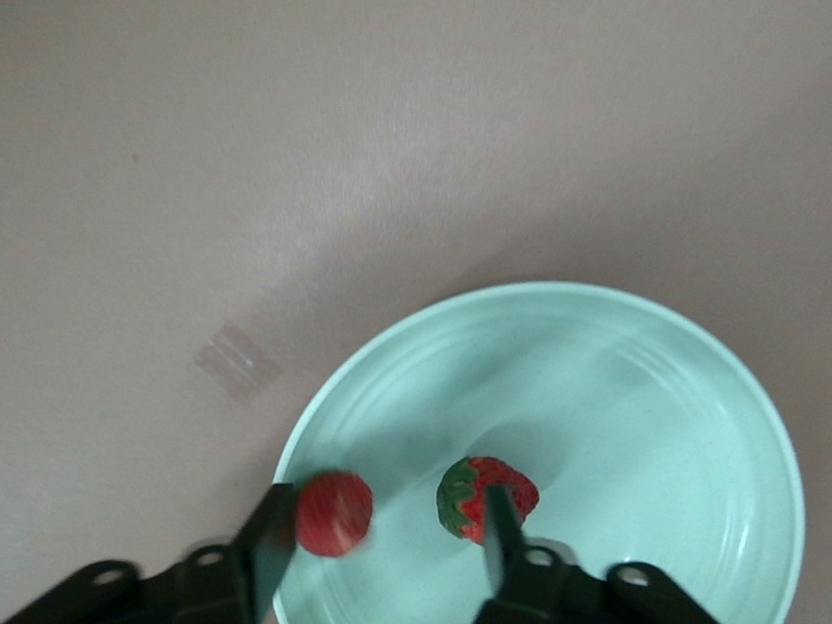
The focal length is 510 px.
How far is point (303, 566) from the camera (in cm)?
18.8
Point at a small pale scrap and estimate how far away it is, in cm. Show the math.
Position in the image: (238, 364)
Edges: (212, 341), (262, 389)
Size in pixels = √((262 − 212)² + (389 − 341)²) = 69 px
Real size ≈ 2.7 cm
Depth = focal length × real size ÷ size in pixels = 510 × 2.7 ÷ 69 = 20.0 cm
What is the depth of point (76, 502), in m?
0.204
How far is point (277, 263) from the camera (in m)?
0.193
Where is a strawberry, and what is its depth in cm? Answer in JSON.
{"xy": [333, 514], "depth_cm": 16.7}
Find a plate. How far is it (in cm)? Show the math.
Position in the image: (651, 442)
Edges: (284, 453), (793, 453)
Size in pixels = 793 − 284 = 509 px
Real size ≈ 17.9 cm
Depth = focal length × real size ÷ size in pixels = 510 × 17.9 ÷ 509 = 17.9 cm
